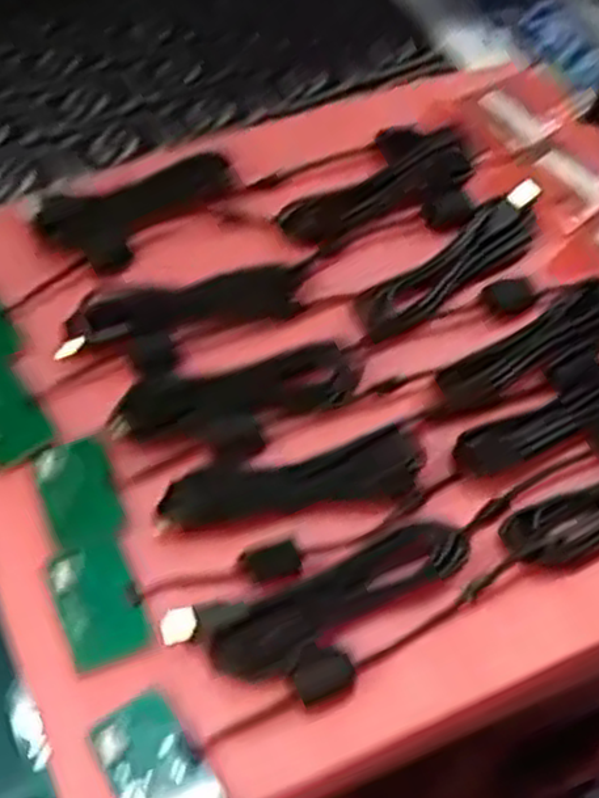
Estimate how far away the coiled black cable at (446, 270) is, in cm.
59.9
